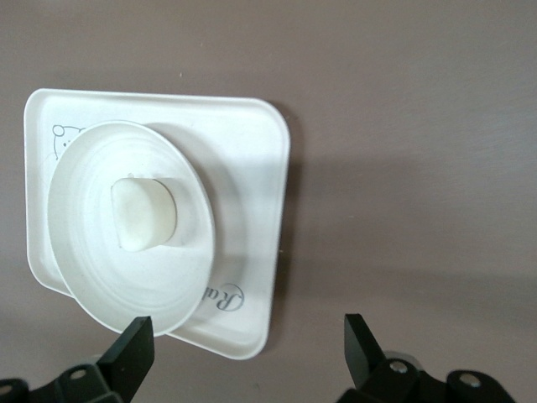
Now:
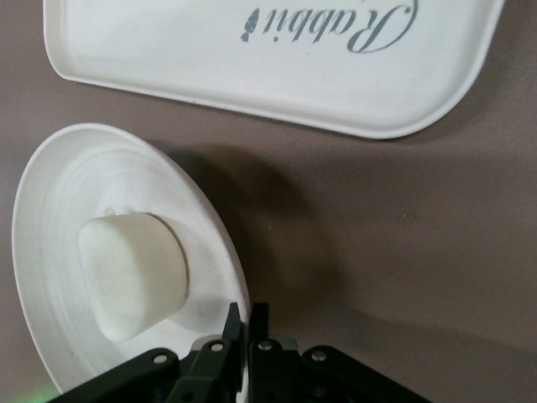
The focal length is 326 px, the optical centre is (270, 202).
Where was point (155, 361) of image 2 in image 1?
on the gripper
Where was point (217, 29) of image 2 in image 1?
[149, 279]
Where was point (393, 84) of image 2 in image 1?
[239, 327]
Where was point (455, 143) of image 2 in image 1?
[269, 355]
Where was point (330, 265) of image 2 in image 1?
out of view
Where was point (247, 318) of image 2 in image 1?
on the gripper
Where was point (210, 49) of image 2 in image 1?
[145, 288]
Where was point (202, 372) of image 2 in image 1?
on the gripper
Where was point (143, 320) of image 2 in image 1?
moved
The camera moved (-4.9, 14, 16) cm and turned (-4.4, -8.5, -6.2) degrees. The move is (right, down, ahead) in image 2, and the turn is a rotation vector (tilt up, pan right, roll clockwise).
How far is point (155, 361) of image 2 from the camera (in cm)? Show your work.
Match in image 1: it moves with the camera, so can't triangulate
Depth by eye ≈ 10.7 cm
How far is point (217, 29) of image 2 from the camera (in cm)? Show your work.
Match in image 1: (149, 279)
Lens distortion: small
Without the rotation = (149, 279) rotated by (4.4, 8.5, 6.2) degrees = (197, 240)
Shift in y = 240 - 29 = 211 px
Pixels from centre = 240 - 202 = 38 px
Depth = (focal length * move down - pixels from centre * move ahead) / shift = (326 * 14 - 38 * 16) / 211 = (4564 - 608) / 211 = 3956 / 211 = 18.7 cm
